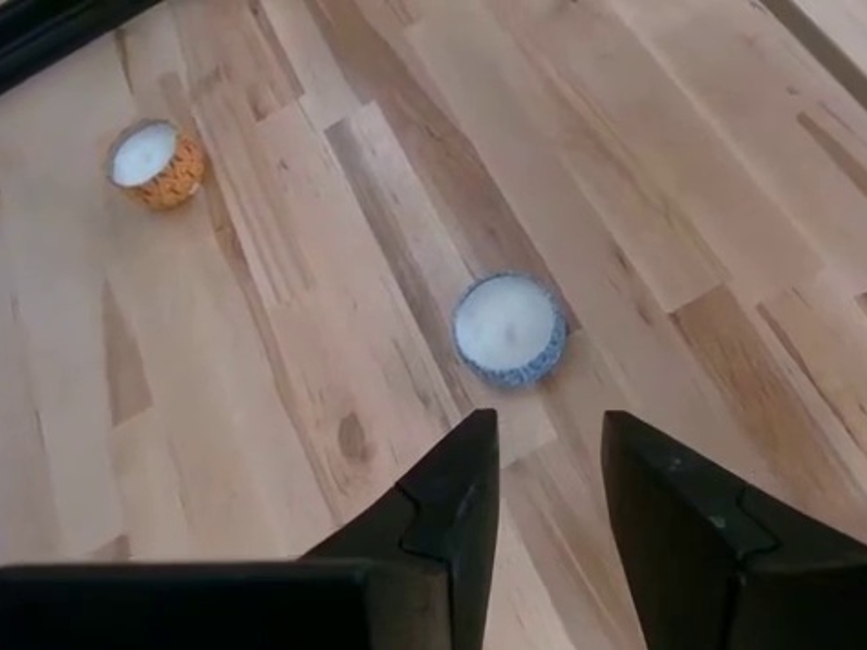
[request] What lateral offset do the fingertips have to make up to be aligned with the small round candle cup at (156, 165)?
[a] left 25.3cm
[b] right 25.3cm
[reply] a
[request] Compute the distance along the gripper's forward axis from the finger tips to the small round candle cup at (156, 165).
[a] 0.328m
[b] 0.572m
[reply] a
